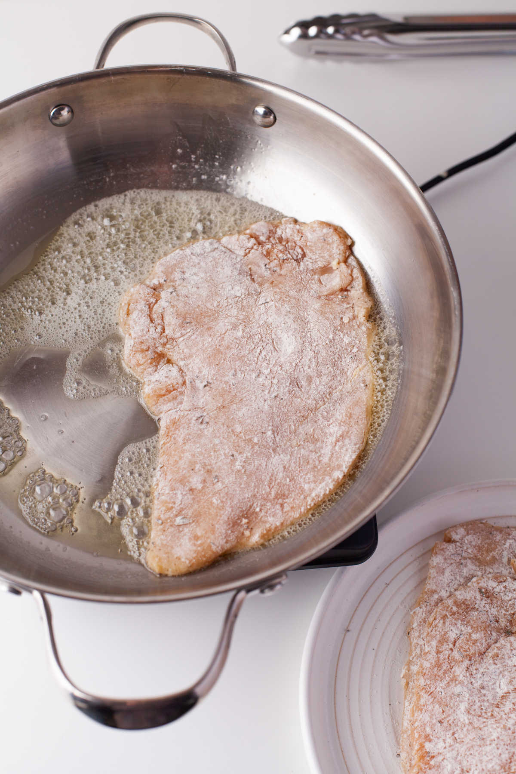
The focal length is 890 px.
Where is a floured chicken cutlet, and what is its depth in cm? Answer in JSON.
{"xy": [250, 382], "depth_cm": 53.2}
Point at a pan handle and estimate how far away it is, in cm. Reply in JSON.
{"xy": [161, 703], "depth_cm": 41.3}
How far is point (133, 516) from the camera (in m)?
0.515
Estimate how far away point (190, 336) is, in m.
0.547
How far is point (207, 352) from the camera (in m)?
0.541
